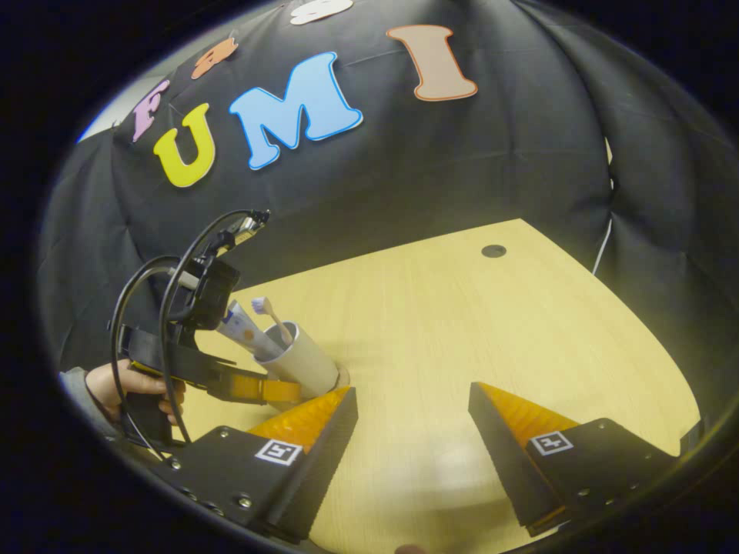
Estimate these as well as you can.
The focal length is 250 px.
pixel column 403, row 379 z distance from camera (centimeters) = 28.3
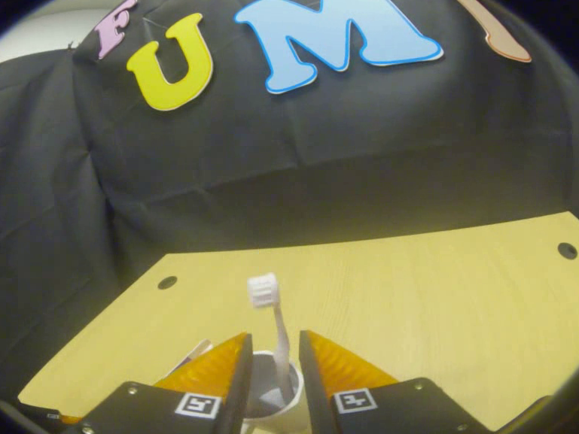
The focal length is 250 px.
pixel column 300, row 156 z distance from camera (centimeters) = 46.6
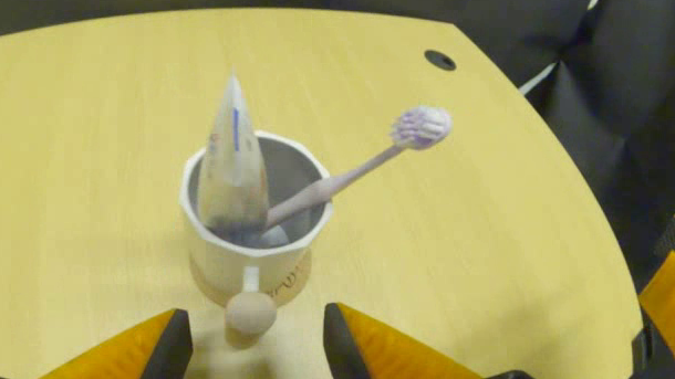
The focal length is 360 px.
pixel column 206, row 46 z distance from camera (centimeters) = 38.9
